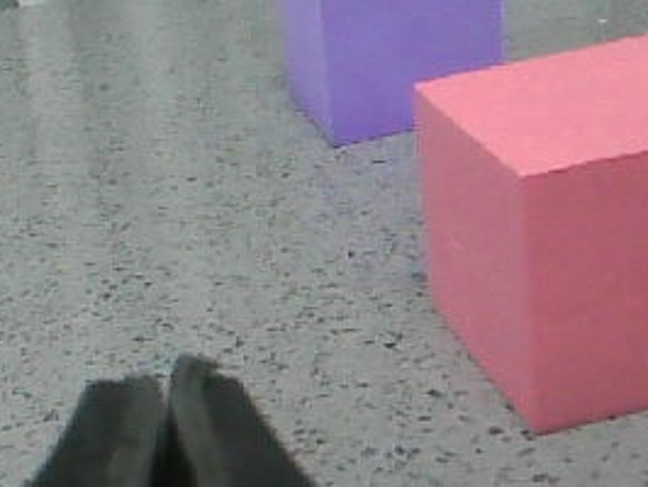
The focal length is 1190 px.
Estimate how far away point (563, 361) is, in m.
0.238
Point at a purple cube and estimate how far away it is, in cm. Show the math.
Position in the image: (388, 1)
Edges: (287, 45), (500, 5)
Apparent size = √((500 − 287)² + (45 − 5)²) = 217 px
Physical size ≈ 7.5 cm
Distance from the camera = focal length × physical size ÷ apparent size = 1190 × 7.5 ÷ 217 = 41.1 cm
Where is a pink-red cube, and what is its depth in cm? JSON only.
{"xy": [622, 186], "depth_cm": 22.5}
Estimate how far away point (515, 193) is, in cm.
22.5
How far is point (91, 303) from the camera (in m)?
0.325
